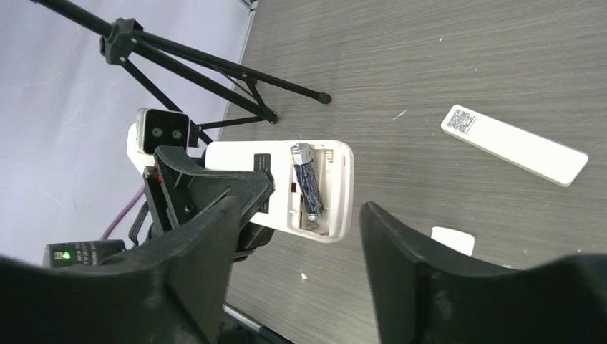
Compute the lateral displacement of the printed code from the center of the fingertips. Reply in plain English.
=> Taken left-right from the claw, the printed code is located 0.20 m to the right.
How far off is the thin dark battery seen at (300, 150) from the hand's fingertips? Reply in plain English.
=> Straight-line range from the fingertips to the thin dark battery: 0.03 m.
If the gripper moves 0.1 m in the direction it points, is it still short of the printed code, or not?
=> yep
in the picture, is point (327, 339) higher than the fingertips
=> Nope.
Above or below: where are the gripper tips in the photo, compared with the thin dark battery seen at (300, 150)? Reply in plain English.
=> The gripper tips appear below the thin dark battery seen at (300, 150) in the photo.
